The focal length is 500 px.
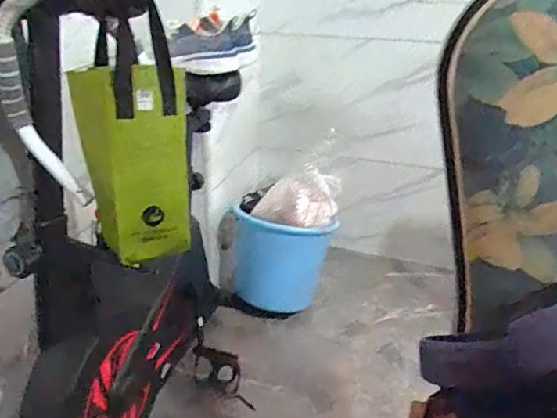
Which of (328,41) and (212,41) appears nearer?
(212,41)

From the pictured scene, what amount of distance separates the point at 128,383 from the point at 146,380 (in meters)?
0.070

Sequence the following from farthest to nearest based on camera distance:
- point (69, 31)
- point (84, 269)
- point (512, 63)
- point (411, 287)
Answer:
point (411, 287) → point (84, 269) → point (69, 31) → point (512, 63)

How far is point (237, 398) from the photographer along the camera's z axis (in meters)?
1.305

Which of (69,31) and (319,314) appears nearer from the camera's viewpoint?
(69,31)

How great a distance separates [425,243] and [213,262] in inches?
32.85

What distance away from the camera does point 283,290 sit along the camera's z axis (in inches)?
62.10

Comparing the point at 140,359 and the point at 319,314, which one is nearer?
the point at 140,359

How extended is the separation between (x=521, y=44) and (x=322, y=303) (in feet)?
4.278

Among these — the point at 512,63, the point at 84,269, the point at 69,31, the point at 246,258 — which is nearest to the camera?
the point at 512,63

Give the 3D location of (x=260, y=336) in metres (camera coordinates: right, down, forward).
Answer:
(-0.058, 0.393, 1.553)

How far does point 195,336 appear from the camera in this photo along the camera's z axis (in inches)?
52.98

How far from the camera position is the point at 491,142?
1.691 ft

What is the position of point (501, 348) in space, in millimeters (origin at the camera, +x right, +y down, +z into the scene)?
(209, 132, 486)

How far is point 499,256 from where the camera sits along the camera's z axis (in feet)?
1.847

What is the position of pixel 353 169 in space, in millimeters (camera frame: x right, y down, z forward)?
(259, -138, 1767)

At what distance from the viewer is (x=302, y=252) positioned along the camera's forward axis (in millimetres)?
1538

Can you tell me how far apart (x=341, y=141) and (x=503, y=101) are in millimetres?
1194

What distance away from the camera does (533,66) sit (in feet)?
1.580

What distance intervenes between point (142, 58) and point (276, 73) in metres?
1.114

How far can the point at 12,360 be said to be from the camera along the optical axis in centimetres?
107.8

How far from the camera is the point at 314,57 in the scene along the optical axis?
174.6cm

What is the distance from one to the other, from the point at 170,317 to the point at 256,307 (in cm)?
39.2
